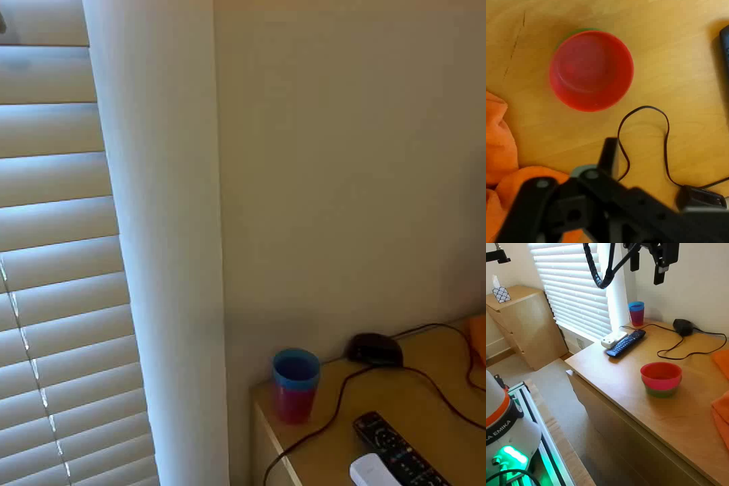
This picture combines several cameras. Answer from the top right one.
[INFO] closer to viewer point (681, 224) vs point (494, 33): point (681, 224)
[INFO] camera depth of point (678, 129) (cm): 50.7
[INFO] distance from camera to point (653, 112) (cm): 48.9
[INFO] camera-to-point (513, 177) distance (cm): 46.9
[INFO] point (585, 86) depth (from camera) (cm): 44.8
